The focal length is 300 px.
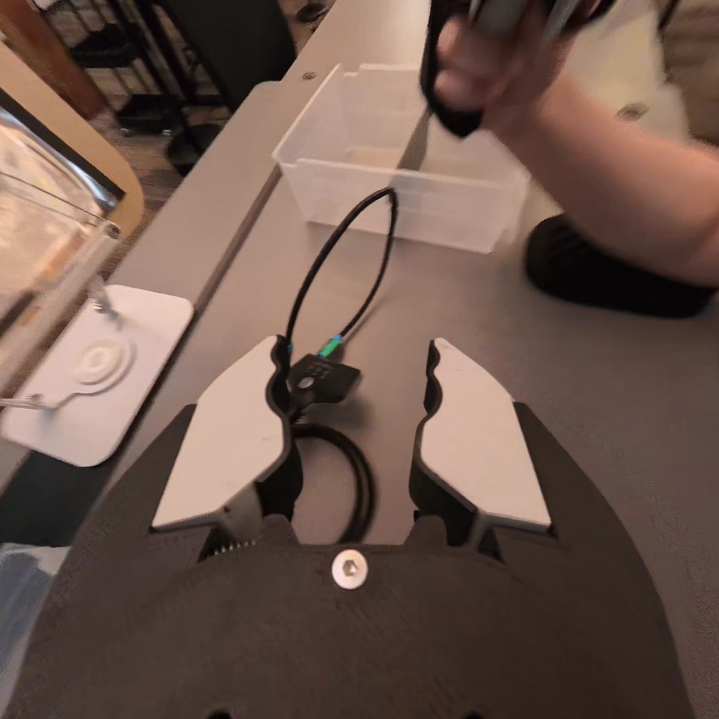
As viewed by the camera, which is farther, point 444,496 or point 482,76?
point 482,76

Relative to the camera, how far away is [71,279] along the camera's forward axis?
250mm

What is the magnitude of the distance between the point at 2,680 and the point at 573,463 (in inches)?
18.43

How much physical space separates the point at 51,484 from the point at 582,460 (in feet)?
1.78

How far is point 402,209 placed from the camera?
1.213 ft

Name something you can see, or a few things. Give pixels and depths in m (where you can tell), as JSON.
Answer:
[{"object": "black switch", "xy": [325, 379], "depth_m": 0.291}, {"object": "grey worktop", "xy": [545, 389], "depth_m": 0.308}, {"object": "clear bin", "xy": [389, 202]}]

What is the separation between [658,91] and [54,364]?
0.98 meters

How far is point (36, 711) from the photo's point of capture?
0.130ft

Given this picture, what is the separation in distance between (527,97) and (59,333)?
23.64 inches

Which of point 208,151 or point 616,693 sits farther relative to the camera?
point 208,151

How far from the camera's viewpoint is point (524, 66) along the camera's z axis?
0.581 ft

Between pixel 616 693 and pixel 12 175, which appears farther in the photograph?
pixel 12 175

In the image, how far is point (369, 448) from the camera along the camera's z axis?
30.4 centimetres

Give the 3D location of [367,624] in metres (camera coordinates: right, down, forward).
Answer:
(0.001, 0.039, 0.044)

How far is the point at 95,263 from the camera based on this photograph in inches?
10.43

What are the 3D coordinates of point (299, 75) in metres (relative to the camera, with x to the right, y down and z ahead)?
(-0.138, -0.654, 0.695)

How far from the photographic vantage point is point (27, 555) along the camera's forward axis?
0.697 feet

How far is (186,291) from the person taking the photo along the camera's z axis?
16.61 inches
